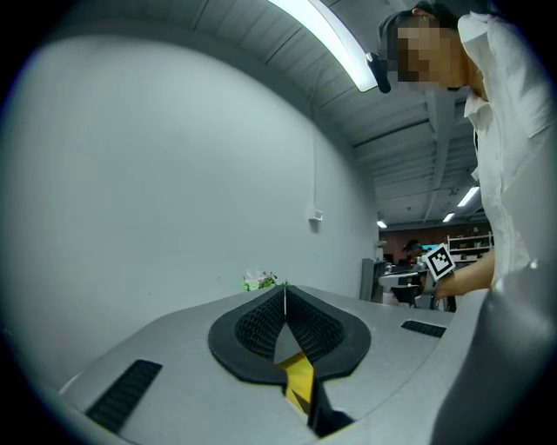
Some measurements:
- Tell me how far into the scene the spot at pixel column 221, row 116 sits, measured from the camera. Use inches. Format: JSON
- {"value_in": 18.7}
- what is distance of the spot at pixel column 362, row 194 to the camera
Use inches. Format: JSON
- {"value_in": 59.4}
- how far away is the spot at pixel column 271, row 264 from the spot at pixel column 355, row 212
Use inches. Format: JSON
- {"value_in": 44.3}
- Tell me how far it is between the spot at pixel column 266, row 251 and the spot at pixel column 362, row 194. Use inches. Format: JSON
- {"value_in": 60.3}
